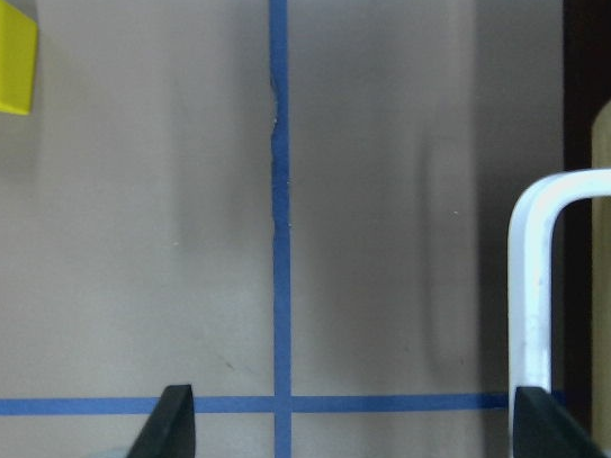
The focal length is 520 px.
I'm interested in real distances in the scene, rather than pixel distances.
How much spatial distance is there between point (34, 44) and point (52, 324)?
0.153 meters

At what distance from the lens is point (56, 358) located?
29.4 cm

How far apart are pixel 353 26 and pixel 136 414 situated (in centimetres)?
25.3

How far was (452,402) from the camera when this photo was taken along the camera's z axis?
0.312m

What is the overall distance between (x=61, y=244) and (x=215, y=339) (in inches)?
3.98

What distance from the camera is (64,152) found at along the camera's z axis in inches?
11.28

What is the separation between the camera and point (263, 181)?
29.5cm

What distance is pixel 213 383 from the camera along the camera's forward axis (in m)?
0.302

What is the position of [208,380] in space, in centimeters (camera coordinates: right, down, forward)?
(-5.6, 8.8, 30.1)

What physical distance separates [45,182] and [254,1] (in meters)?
0.153

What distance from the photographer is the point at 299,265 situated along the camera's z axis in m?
0.300

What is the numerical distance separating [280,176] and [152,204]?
0.074m

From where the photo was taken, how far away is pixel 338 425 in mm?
308

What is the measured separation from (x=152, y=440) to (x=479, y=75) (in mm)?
264

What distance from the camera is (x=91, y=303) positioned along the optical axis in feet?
0.962

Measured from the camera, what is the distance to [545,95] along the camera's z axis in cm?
30.3

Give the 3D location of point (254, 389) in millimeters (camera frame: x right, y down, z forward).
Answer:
(-30, 94, 304)

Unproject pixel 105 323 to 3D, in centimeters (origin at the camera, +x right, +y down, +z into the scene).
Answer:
(-11.4, 5.4, 29.4)
